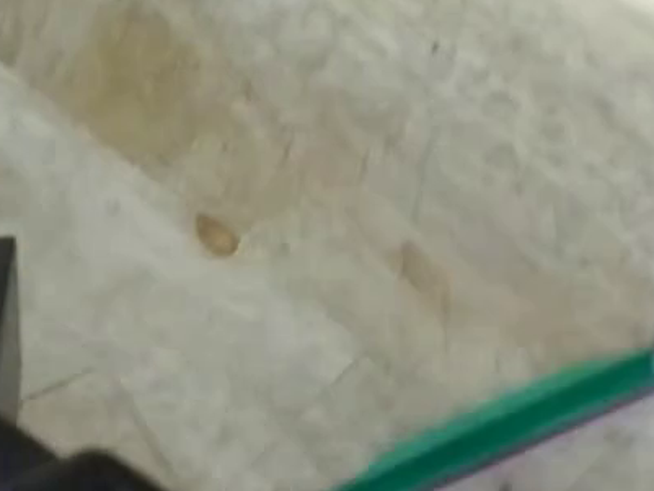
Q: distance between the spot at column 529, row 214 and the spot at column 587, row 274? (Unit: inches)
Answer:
1.1 inches
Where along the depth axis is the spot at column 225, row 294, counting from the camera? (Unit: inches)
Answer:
16.6 inches
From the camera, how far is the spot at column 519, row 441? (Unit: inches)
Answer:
17.2 inches
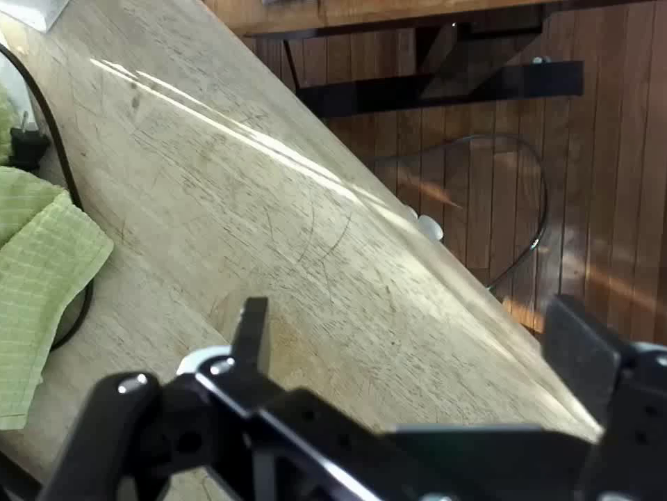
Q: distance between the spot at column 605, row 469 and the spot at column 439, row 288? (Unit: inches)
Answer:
12.7 inches
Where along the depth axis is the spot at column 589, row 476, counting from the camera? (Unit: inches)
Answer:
3.0 inches
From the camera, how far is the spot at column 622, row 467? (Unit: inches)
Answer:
3.0 inches
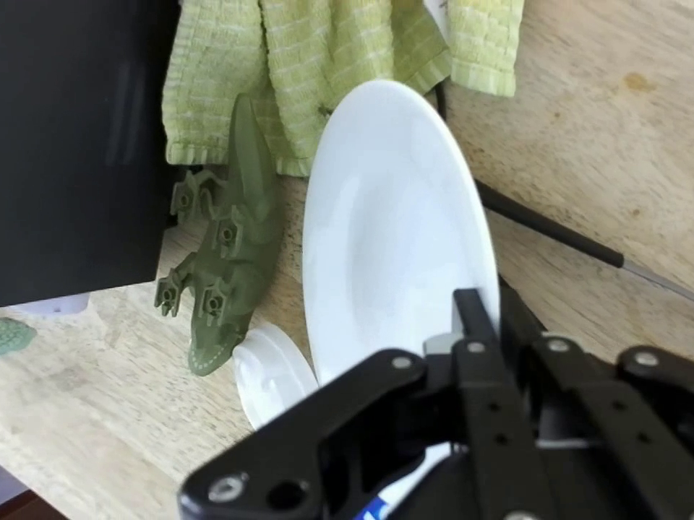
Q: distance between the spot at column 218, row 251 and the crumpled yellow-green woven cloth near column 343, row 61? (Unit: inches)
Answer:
4.9 inches
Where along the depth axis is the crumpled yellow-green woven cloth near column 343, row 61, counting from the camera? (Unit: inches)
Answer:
10.6 inches
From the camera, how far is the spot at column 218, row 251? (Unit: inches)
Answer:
12.1 inches
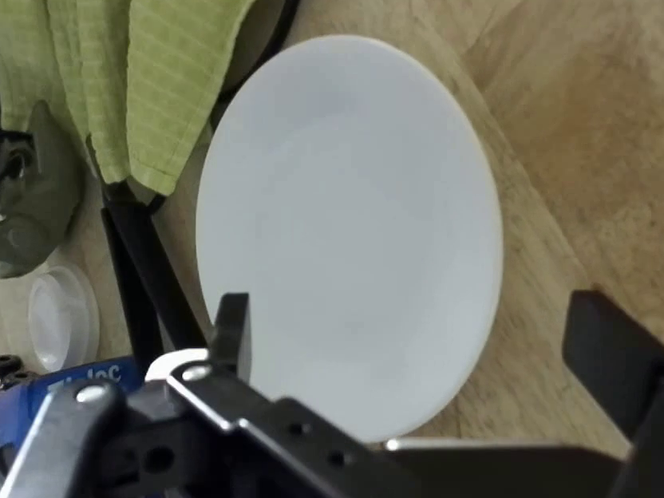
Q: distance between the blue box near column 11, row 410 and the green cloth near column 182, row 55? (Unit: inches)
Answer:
9.6 inches
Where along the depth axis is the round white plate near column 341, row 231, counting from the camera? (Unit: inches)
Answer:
10.3 inches
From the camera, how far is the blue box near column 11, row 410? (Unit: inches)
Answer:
14.0 inches
